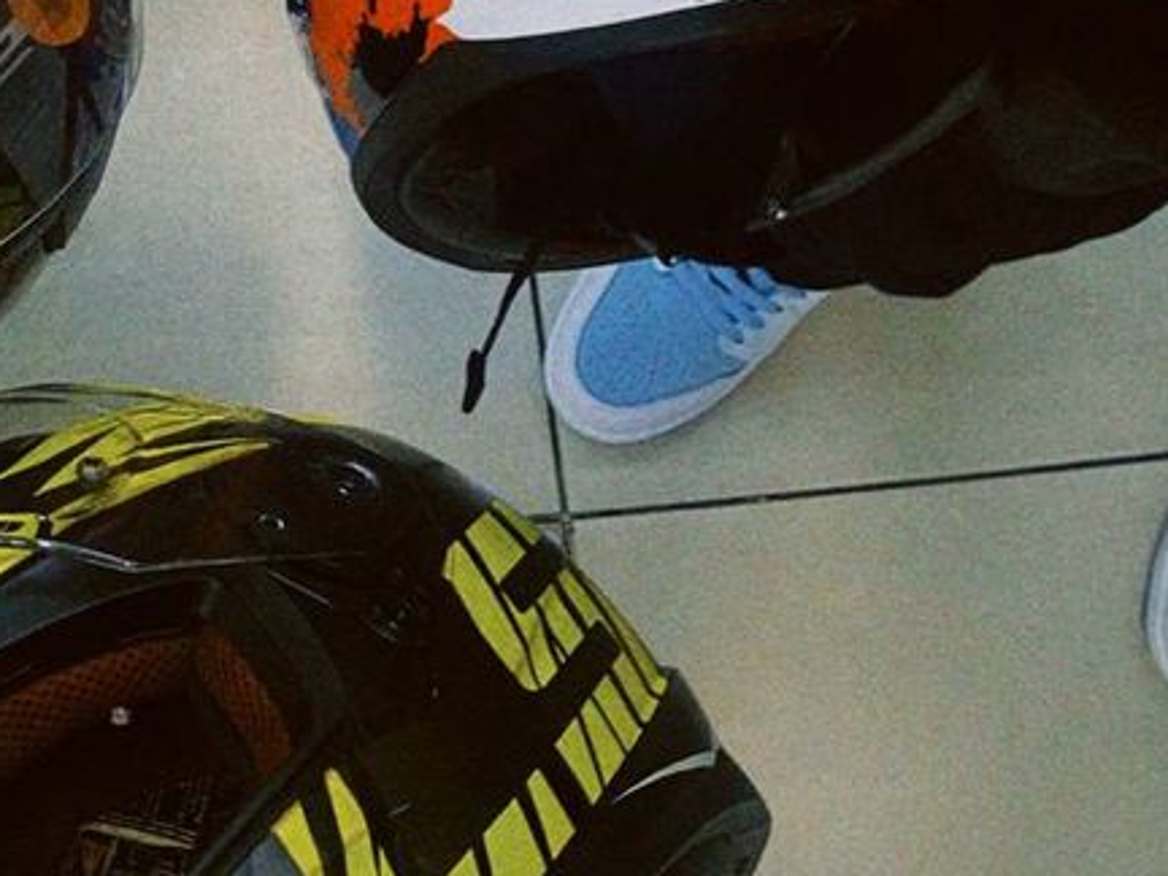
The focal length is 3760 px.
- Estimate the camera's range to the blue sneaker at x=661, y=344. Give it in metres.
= 1.27
